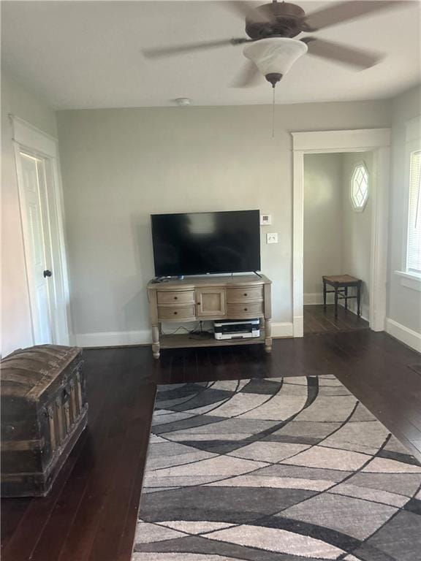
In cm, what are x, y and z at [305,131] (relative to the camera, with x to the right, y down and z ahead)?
(103, -161, 423)

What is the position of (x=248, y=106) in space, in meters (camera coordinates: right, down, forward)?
(0.41, -1.86, 4.17)

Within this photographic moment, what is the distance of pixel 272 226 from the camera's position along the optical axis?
14.3 ft

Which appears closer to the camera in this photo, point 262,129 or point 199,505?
point 199,505

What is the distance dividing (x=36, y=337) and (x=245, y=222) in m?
2.31

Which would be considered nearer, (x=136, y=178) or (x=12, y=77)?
(x=12, y=77)

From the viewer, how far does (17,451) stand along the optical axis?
2.06m

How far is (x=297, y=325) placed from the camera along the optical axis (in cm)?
452

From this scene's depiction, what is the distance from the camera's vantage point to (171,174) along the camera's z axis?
425 cm

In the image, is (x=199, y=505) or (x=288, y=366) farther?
(x=288, y=366)

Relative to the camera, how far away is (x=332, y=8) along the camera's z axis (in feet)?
7.09

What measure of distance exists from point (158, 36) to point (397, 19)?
144 centimetres

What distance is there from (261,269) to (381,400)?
194 centimetres

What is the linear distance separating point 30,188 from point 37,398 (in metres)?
2.22

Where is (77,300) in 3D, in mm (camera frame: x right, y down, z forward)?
(-1494, 225, 4371)

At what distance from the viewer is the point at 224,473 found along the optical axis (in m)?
2.20

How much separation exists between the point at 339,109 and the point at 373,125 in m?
0.43

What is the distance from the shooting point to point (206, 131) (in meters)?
4.20

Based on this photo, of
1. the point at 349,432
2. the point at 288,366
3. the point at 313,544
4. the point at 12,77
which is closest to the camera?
the point at 313,544

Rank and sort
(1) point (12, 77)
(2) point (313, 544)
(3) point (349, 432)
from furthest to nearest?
1. (1) point (12, 77)
2. (3) point (349, 432)
3. (2) point (313, 544)

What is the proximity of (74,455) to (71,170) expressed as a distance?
292cm

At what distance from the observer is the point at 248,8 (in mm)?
2102

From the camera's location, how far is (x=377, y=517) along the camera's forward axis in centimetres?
184
